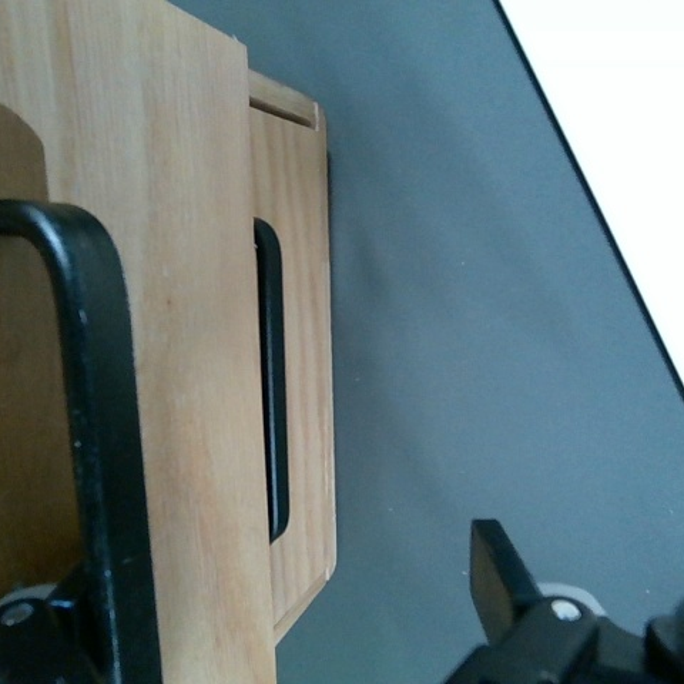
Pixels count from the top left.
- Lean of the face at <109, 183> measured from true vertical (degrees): 5
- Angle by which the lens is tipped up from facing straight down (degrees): 28
